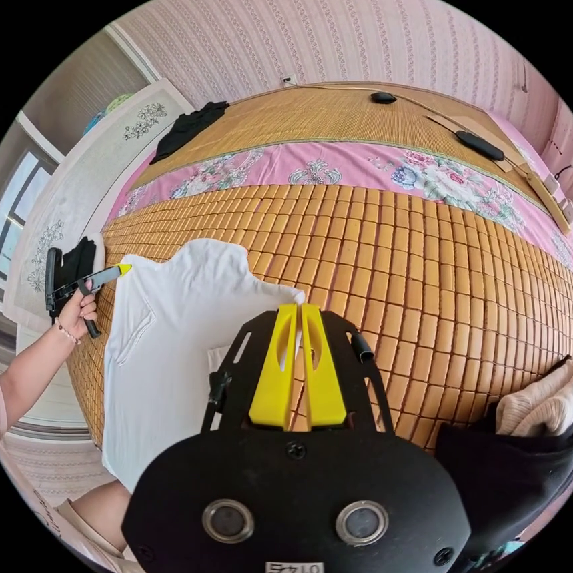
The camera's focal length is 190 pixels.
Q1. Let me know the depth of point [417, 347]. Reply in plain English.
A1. From where the picture was taken, point [417, 347] is about 167mm away.

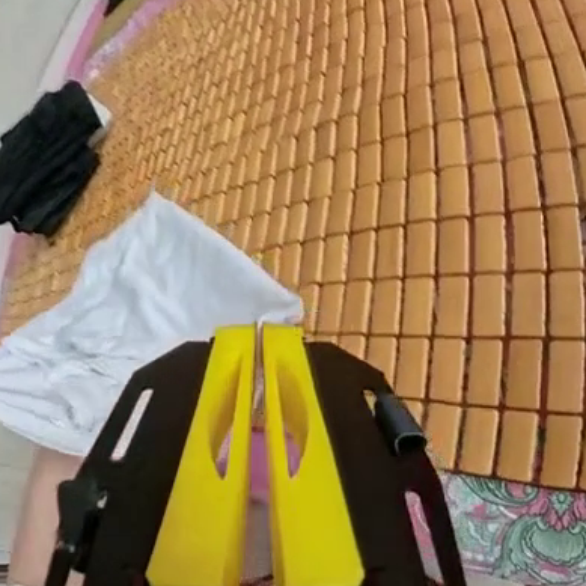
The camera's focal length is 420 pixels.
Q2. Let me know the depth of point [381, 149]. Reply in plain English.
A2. From where the picture was taken, point [381, 149] is about 310mm away.

